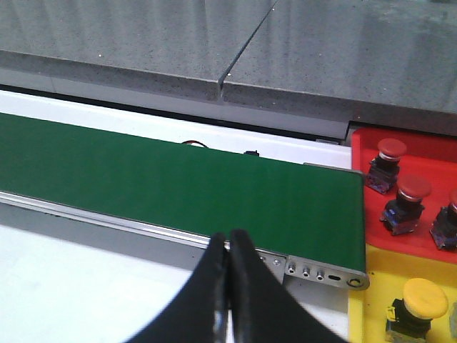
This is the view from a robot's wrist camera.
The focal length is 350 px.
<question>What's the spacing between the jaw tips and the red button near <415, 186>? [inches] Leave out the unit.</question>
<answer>14.9</answer>
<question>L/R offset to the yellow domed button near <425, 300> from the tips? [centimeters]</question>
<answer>right 17.3</answer>
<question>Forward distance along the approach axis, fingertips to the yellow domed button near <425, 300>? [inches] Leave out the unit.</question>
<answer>6.1</answer>
